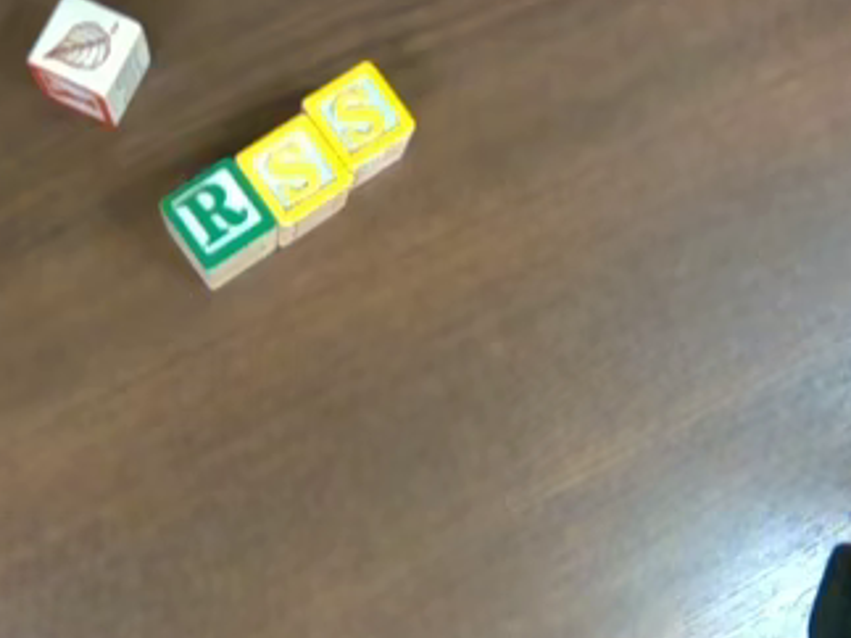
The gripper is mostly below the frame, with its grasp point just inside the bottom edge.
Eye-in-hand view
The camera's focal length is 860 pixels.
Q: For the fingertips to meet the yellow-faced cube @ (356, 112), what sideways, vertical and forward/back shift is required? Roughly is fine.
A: Right: 0 inches, up: 0 inches, forward: 9 inches
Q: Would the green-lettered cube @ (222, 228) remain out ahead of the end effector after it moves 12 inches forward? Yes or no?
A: No
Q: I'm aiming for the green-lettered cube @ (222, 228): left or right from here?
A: Left
